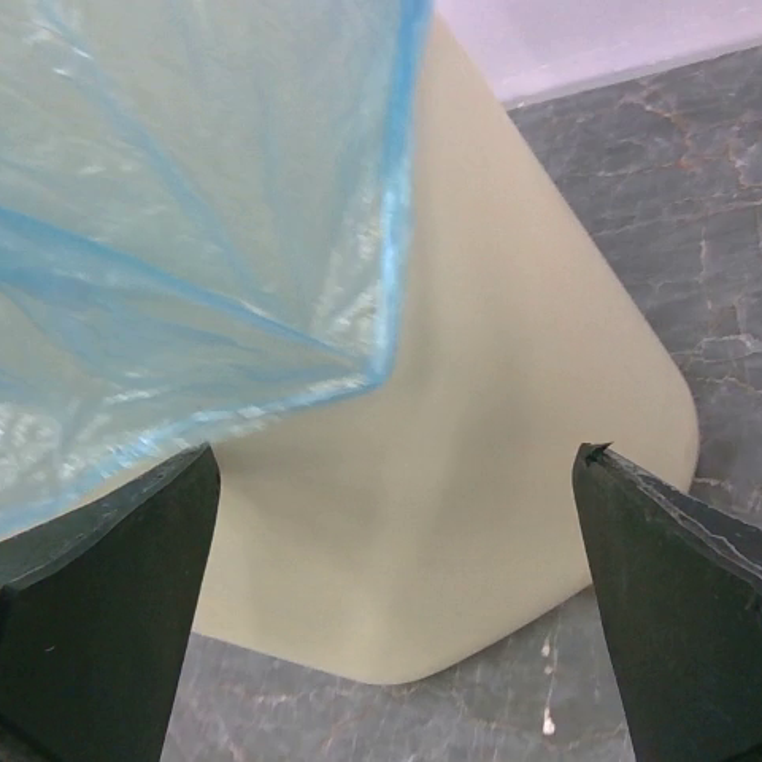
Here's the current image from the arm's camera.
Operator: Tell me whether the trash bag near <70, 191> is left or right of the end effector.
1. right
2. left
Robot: 2
